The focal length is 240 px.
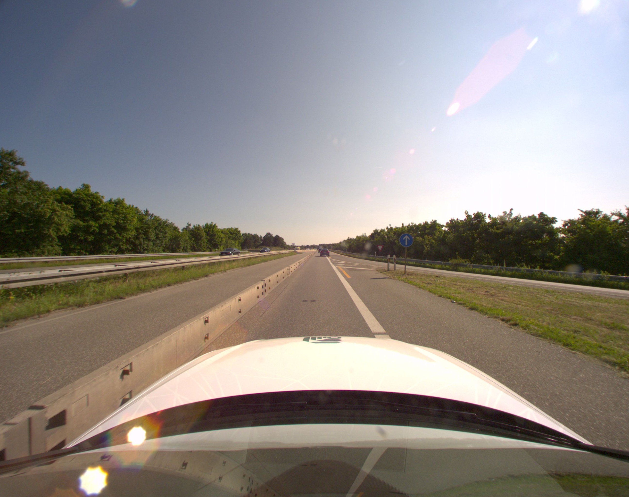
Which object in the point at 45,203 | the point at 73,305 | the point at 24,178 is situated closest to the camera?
the point at 73,305

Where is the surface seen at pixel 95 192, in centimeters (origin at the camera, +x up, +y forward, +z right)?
(623, 2719, -2582)

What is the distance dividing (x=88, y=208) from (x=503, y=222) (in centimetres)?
4498

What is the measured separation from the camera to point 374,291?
8128 millimetres

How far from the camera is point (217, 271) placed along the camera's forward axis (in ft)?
49.4

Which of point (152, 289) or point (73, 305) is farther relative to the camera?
point (152, 289)

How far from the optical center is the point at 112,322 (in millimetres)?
5026

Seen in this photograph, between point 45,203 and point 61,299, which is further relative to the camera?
point 45,203

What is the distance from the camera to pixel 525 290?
8.39m

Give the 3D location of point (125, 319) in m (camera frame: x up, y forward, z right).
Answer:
(-1.57, 5.17, -4.26)

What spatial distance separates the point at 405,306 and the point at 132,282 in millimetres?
10287

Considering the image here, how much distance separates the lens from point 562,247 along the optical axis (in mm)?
18512

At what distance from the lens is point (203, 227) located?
61713 mm

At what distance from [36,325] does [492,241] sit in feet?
103

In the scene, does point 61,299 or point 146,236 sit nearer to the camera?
point 61,299

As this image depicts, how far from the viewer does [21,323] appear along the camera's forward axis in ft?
16.4

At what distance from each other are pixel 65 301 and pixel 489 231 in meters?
31.9

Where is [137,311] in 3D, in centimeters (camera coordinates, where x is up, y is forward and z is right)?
(-158, 583, -449)

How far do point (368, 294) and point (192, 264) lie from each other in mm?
11763

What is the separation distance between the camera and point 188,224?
214 feet

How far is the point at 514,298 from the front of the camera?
6927 millimetres

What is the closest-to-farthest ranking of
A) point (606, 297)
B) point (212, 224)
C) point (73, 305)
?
point (73, 305)
point (606, 297)
point (212, 224)

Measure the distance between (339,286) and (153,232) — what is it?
37.3 meters
